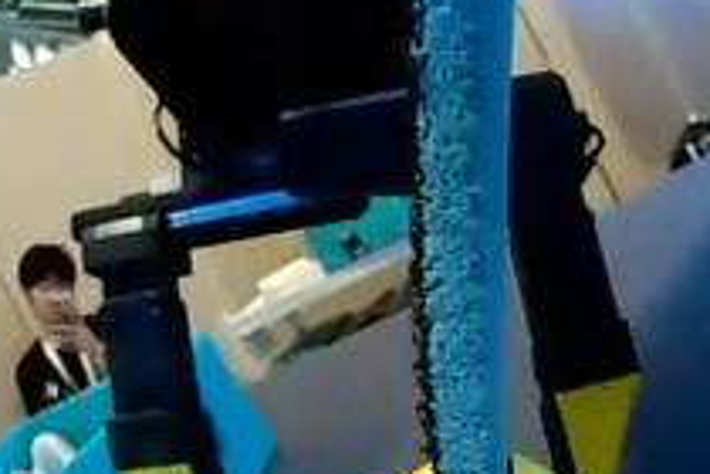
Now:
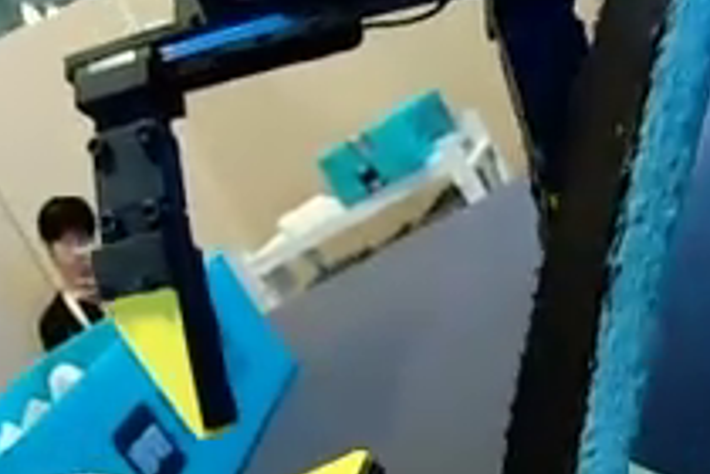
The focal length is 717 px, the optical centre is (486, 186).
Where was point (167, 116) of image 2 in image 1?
[174, 279]
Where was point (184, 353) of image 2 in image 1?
out of view
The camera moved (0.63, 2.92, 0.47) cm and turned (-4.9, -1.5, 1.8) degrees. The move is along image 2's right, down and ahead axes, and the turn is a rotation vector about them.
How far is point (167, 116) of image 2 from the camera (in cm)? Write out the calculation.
Match in image 1: (174, 279)
Lens distortion: too large to triangulate
Depth: about 16.9 cm
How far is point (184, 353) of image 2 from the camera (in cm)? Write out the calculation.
Match in image 1: out of view, so can't triangulate
Depth: about 15.0 cm
